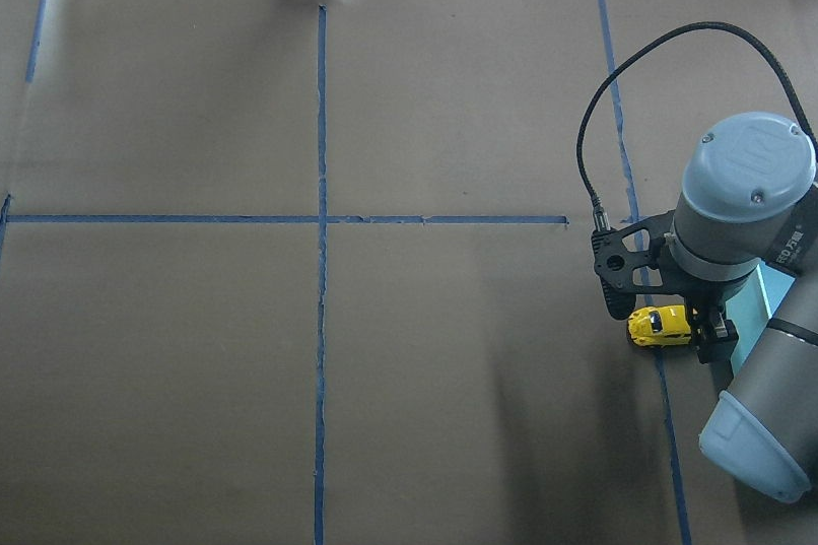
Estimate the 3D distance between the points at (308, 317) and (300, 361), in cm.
5.6
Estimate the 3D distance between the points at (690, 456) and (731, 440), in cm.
34.0
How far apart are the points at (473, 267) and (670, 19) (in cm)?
48.8
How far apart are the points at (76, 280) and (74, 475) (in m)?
0.234
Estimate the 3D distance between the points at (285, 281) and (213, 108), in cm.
27.3
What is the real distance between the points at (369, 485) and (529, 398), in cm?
21.0
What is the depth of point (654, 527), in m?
0.767
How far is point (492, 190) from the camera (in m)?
0.915
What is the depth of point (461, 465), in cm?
79.1
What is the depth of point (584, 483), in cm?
78.7
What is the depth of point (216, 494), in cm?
77.9
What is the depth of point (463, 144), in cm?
93.8
